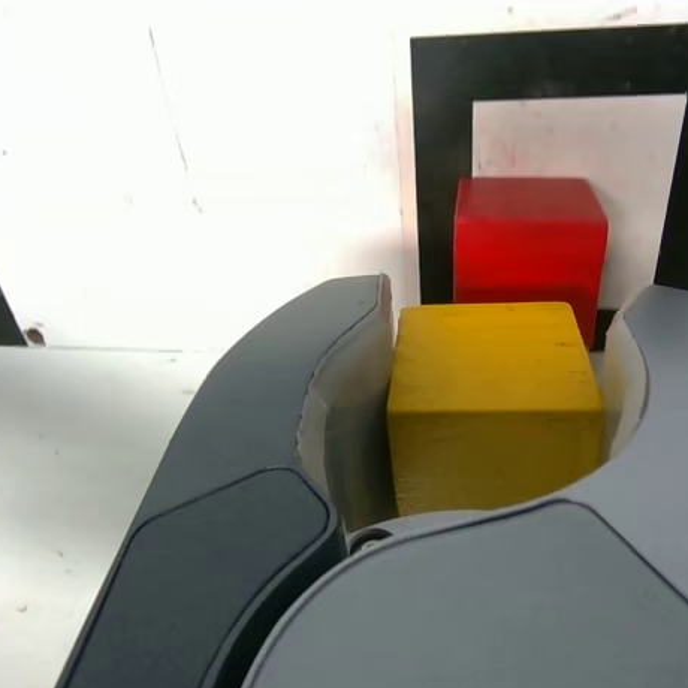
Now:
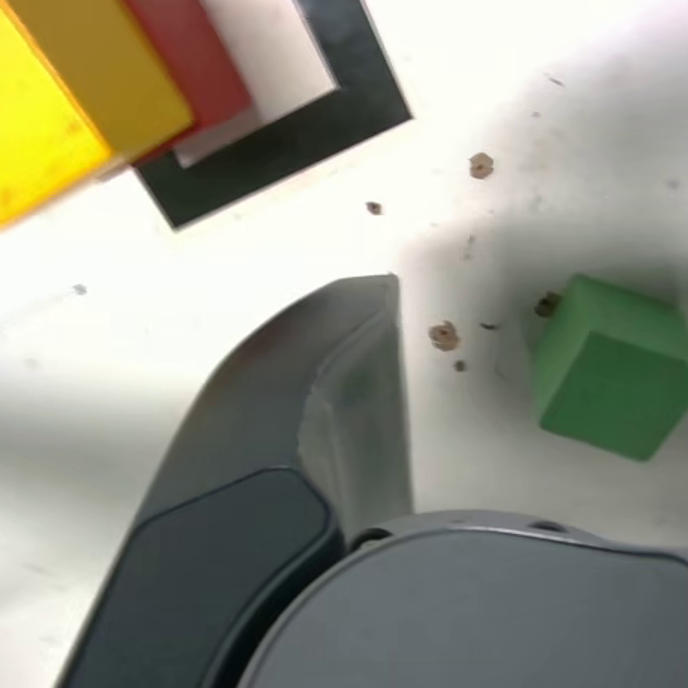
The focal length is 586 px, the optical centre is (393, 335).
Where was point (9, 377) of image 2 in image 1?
[153, 393]
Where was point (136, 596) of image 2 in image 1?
on the gripper
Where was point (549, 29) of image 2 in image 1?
out of view
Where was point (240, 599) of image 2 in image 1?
on the gripper
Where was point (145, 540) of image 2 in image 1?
on the gripper
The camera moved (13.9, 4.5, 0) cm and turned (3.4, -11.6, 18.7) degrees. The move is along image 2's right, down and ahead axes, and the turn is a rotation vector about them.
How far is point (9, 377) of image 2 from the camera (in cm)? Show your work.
Same point in image 1: (153, 393)
Lens distortion: small
Corrected for the turn = (153, 393) rotated by (-3.4, 11.6, -18.7) degrees = (314, 476)
Shift in x = 314 - 9 = 305 px
Pixels from centre = 314 - 393 = -79 px
Depth = (focal length · move right - pixels from centre · move ahead) / shift = (586 · 13.9 - (-79) · 0) / 305 = (8145.4 - 0) / 305 = 8145.4 / 305 = 26.7 cm
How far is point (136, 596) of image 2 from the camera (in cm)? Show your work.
Same point in image 1: it moves with the camera, so can't triangulate
Depth ≈ 6.3 cm
